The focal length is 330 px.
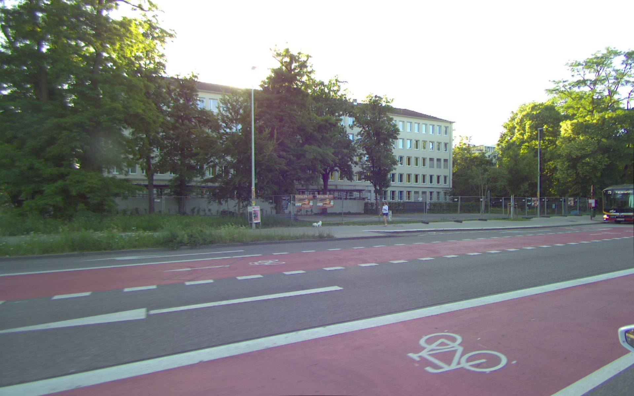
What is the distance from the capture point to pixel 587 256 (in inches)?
350

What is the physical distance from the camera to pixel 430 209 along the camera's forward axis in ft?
175

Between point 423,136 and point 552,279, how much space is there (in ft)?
202

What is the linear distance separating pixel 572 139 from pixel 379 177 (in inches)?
1032

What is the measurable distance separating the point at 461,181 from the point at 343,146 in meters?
29.5

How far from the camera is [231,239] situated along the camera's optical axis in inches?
518

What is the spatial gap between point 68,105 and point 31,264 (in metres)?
11.9

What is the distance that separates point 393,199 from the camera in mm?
50264

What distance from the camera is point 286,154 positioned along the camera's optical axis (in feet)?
84.8

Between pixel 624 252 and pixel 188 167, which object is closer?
pixel 624 252

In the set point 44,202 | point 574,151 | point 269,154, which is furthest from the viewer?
point 574,151

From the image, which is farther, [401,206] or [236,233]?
[401,206]

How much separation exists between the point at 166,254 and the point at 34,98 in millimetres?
13498

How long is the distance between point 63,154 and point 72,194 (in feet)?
6.96

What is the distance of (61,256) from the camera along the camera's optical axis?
9690 mm

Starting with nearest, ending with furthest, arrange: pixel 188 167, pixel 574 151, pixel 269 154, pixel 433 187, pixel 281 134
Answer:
pixel 269 154
pixel 281 134
pixel 188 167
pixel 574 151
pixel 433 187

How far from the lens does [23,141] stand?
57.6 feet

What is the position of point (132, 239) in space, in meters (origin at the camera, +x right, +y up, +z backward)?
(-6.65, -1.34, -11.57)

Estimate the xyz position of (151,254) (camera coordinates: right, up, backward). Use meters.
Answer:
(-5.09, -1.57, -9.82)

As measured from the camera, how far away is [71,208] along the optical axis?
52.3 feet

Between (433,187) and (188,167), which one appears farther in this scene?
(433,187)

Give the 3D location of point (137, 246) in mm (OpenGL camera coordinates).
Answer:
(-6314, -1536, -11288)

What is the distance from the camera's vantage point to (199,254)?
9.95 metres
